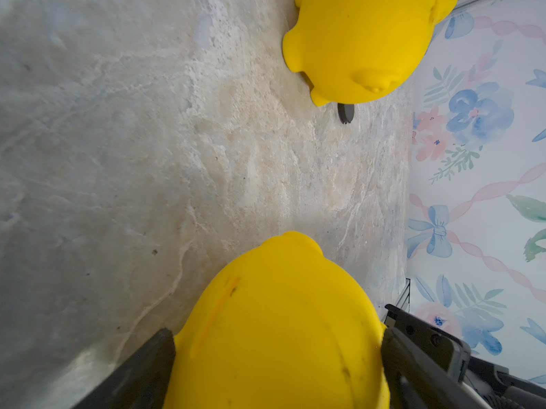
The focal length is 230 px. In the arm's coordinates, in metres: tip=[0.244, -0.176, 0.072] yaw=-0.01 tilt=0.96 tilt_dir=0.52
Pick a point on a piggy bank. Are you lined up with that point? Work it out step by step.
Piggy bank: pixel (357, 43)
Where the gripper would land if lowered vertically: (278, 337)
Gap right in the image ~ 0.083 m
Gap up in the image ~ 0.149 m
Image right, in the arm's axes = (cos(yaw), sin(yaw)) = (cos(-0.01), sin(-0.01)) = (1.000, -0.010)
Image up, in the arm's axes = (-sin(yaw), cos(yaw)) = (0.010, 1.000)
Move = gap right * image right + gap up * image up = 0.083 * (1.000, -0.010) + 0.149 * (0.010, 1.000) = (0.084, 0.148) m
New position = tip + move = (0.244, -0.176) + (0.084, 0.148) = (0.328, -0.028) m
Length of the move = sqrt(0.084**2 + 0.148**2) = 0.170 m
Lined up (within 0.02 m)? 0.170 >= 0.02, so no
